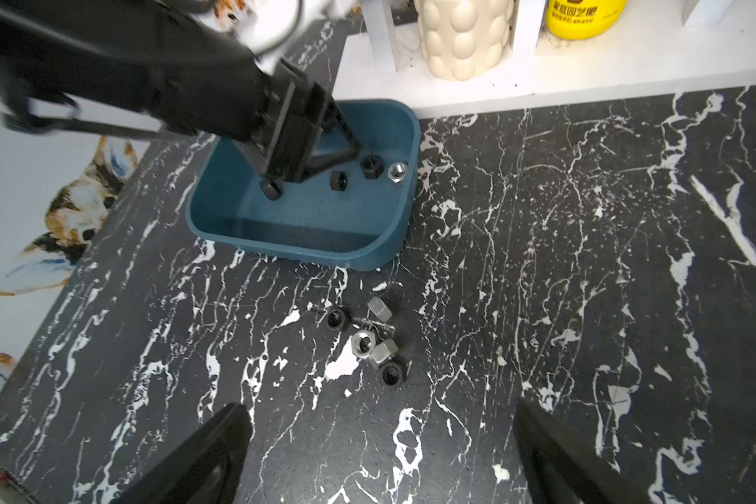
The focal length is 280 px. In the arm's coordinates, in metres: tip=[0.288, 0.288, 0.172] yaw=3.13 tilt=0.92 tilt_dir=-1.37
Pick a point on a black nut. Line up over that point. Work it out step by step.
Black nut: pixel (373, 161)
Spot straight below the gripper: (435, 404)
Error right in the image ~ -0.053 m
Error up in the image ~ 0.234 m
Image right, in the arm's axes = (cos(yaw), sin(yaw)) = (cos(3.13), sin(3.13)) = (-1.000, 0.012)
Image up, in the arm's axes = (-sin(yaw), cos(yaw)) = (-0.012, -1.000)
Move = error right * image right + error up * image up = -0.053 * (-1.000, 0.012) + 0.234 * (-0.012, -1.000) = (0.050, -0.235) m
Target = tip + move = (0.288, 0.288) + (0.050, -0.235) = (0.338, 0.053) m
Length of the move = sqrt(0.050**2 + (-0.235)**2) = 0.240 m
Lined up to begin with (within 0.02 m)? 0.240 >= 0.02, so no
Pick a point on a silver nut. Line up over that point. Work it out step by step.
Silver nut: pixel (384, 350)
Spot straight below the gripper: (435, 404)
Error right in the image ~ -0.037 m
Error up in the image ~ 0.038 m
Image right, in the arm's axes = (cos(yaw), sin(yaw)) = (cos(3.13), sin(3.13)) = (-1.000, 0.012)
Image up, in the arm's axes = (-sin(yaw), cos(yaw)) = (-0.012, -1.000)
Move = error right * image right + error up * image up = -0.037 * (-1.000, 0.012) + 0.038 * (-0.012, -1.000) = (0.037, -0.038) m
Target = tip + move = (0.288, 0.288) + (0.037, -0.038) = (0.325, 0.250) m
Length of the move = sqrt(0.037**2 + (-0.038)**2) = 0.053 m
Lined up to begin with (within 0.02 m)? 0.053 >= 0.02, so no
